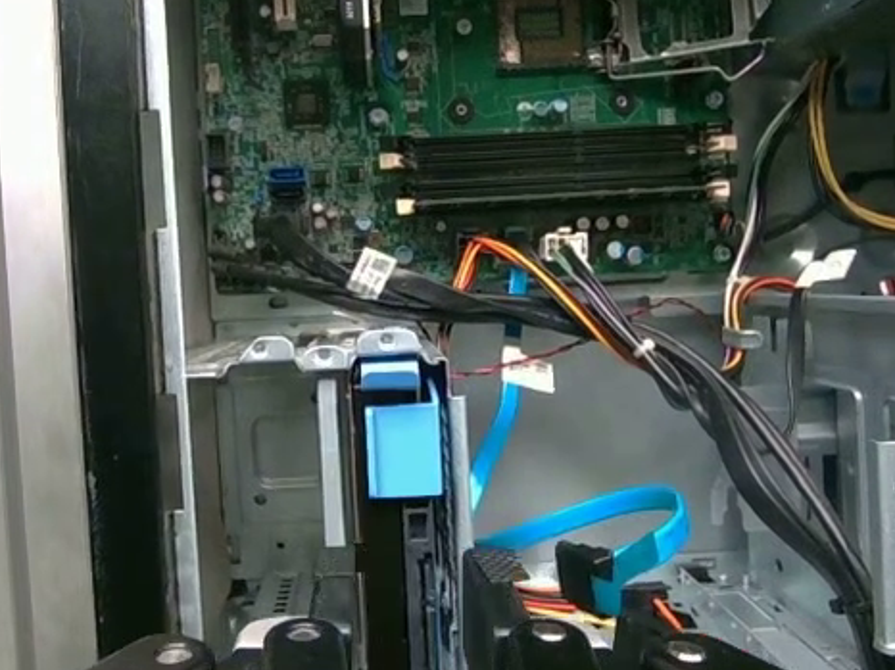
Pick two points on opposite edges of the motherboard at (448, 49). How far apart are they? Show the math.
Real span ≈ 24.9 cm
Endpoints: (202, 49), (761, 49)
Span in pixels = 761 − 202 = 559 px
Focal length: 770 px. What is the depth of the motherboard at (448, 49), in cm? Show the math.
Distance from the camera = focal length × real span ÷ span in pixels = 770 × 24.9 ÷ 559 = 34.3 cm
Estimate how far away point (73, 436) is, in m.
0.376
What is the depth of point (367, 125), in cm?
35.4
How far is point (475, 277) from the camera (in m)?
0.324
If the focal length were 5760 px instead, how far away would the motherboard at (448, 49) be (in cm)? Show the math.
Distance from the camera = focal length × real span ÷ span in pixels = 5760 × 24.9 ÷ 559 = 256.6 cm
